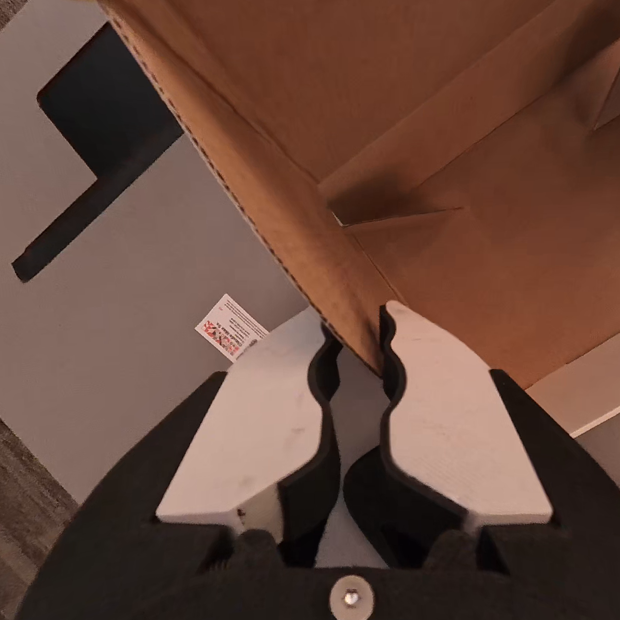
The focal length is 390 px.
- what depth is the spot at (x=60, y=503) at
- It's roughly 1.405m from the lens.
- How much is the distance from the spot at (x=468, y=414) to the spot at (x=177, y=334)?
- Around 0.391m.
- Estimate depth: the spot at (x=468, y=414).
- I'd say 0.077m.
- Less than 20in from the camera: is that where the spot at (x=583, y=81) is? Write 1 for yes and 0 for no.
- 1
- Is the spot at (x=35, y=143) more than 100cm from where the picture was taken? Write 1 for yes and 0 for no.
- 0
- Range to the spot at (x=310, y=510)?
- It's about 0.071m away.
